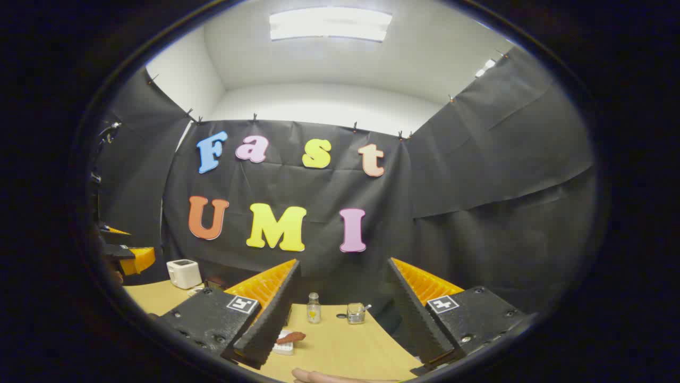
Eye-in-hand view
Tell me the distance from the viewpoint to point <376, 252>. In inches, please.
About 39.7 inches.
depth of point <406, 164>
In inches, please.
About 48.3 inches.
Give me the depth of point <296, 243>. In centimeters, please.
About 95.5 centimeters.
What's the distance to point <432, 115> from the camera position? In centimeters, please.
About 206.1 centimeters.
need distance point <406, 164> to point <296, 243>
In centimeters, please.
About 100.7 centimeters.
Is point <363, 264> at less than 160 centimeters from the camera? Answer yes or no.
Yes.
